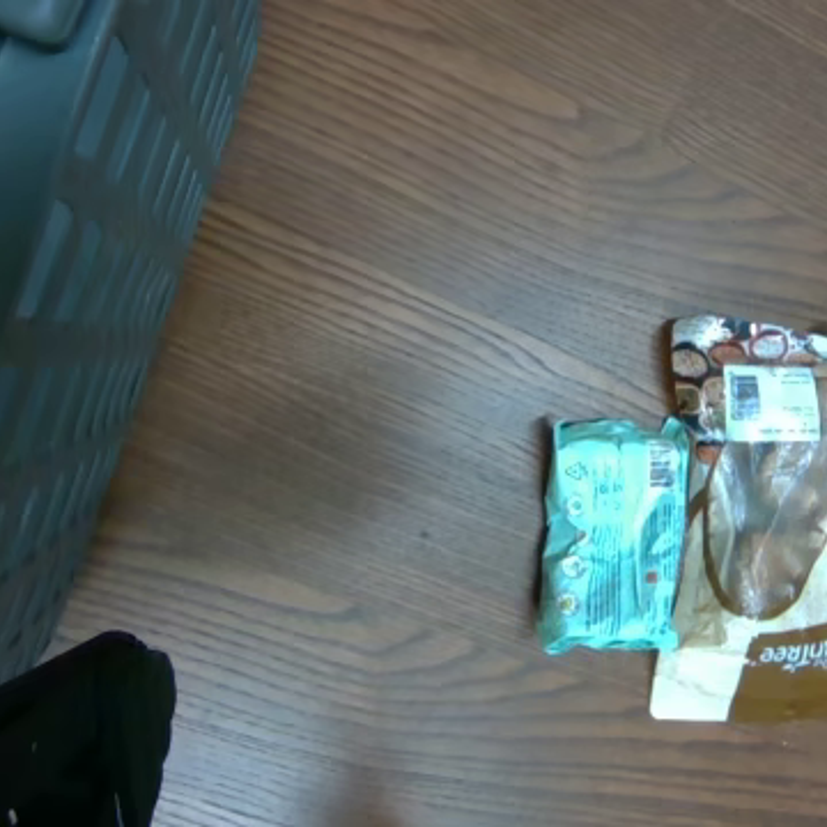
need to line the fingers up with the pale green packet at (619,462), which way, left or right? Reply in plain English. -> In the photo, the pale green packet is found to the right of the gripper.
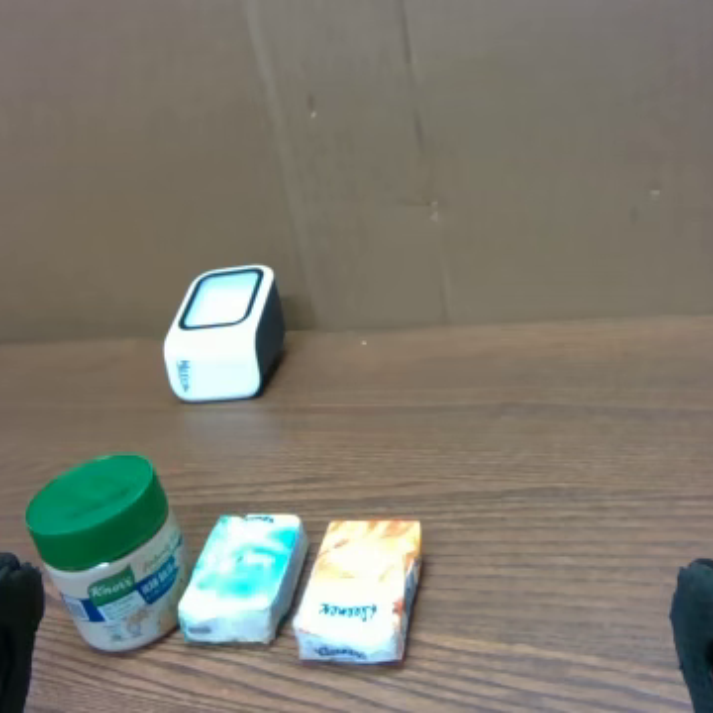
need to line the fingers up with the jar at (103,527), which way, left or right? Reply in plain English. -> In the photo, the jar at (103,527) is found to the left of the gripper.
